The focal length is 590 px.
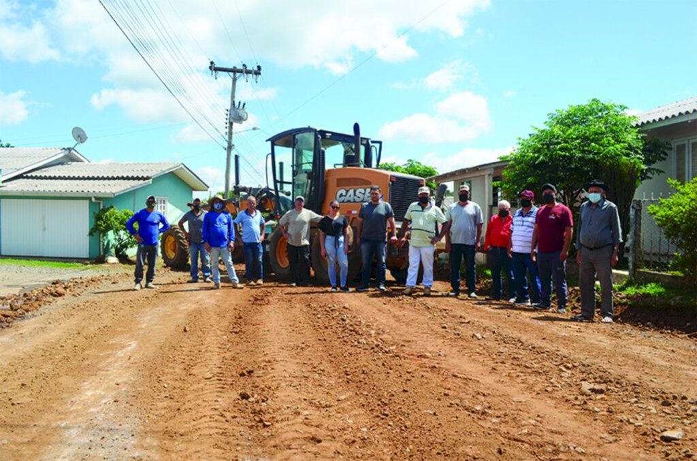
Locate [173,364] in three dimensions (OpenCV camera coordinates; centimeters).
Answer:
(-161, 124, 545)

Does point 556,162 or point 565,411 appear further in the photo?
point 556,162

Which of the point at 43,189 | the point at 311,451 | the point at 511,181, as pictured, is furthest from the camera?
the point at 43,189

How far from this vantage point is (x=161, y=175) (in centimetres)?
2345

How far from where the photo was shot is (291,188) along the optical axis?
12.9 m

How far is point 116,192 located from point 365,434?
17104mm

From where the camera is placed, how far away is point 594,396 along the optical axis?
14.4ft

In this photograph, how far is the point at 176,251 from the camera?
15.5 meters

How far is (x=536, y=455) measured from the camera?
3432 millimetres

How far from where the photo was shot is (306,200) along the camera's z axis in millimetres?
12492

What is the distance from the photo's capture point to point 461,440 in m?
3.61

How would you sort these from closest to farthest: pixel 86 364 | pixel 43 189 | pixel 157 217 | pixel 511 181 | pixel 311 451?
pixel 311 451 → pixel 86 364 → pixel 157 217 → pixel 511 181 → pixel 43 189

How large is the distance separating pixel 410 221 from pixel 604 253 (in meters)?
3.40

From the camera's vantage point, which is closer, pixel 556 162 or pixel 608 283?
pixel 608 283

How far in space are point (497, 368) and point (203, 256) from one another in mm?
8291

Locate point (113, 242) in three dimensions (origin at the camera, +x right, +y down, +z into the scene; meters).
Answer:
(-7.75, 0.39, 19.44)

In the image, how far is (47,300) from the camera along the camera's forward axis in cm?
990

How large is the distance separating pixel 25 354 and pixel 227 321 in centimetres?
223

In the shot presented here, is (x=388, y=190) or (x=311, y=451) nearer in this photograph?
(x=311, y=451)

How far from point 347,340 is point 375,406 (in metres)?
1.92

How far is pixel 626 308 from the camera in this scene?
28.1 feet

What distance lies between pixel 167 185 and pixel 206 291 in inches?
588

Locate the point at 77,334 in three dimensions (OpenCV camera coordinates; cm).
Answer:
(-318, 122, 692)
